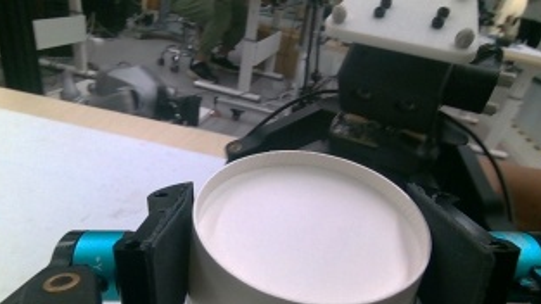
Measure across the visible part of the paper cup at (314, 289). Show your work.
True span ≈ 4.9 cm
Edges: (191, 277), (414, 299)
Span in pixels = √((414 - 191)² + (299 - 277)²) = 224 px
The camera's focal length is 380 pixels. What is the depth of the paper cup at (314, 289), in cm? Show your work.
Distance = focal length · true span / span in pixels = 380 · 4.9 / 224 = 8.3 cm
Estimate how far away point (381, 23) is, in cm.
13.4
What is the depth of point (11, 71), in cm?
117.4
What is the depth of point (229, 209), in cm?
9.3
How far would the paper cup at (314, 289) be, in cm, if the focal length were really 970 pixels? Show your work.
Distance = focal length · true span / span in pixels = 970 · 4.9 / 224 = 21.2 cm
